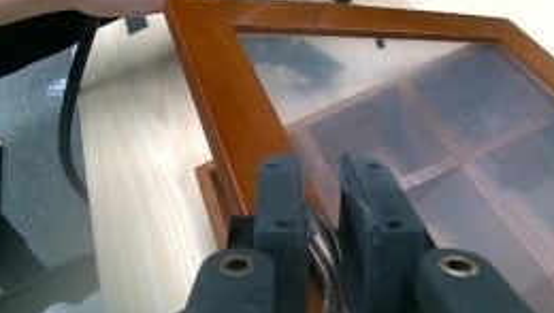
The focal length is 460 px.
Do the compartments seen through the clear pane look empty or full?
They look empty.

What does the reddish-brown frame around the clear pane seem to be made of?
The frame seems to be made of wood.

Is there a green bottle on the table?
No, there is no green bottle on the table.

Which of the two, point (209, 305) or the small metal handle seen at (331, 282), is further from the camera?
the small metal handle seen at (331, 282)

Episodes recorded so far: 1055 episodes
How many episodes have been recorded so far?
So far, 1055 episodes have been recorded.

